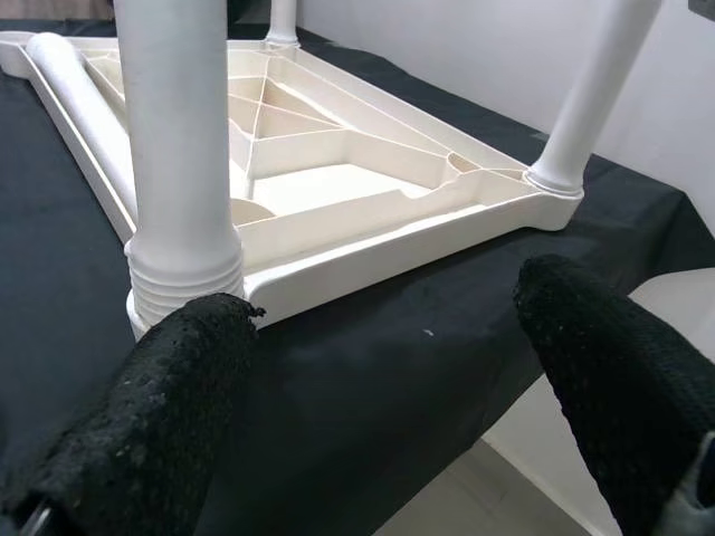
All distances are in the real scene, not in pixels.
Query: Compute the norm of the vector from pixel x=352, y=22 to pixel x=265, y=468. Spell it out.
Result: eighty-six centimetres
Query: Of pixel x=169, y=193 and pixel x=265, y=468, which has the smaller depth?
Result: pixel x=169, y=193
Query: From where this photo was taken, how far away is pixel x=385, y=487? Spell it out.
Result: twenty-five centimetres
